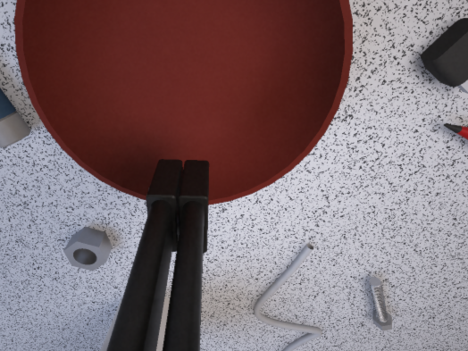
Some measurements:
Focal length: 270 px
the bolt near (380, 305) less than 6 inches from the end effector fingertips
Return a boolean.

False

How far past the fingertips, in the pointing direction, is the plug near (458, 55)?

Looks like 3.8 centimeters.

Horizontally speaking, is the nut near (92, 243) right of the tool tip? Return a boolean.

False

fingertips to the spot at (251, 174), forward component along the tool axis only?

2.7 centimeters.

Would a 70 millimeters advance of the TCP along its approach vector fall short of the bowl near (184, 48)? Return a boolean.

False

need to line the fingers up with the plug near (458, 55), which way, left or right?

From what I can see, right.

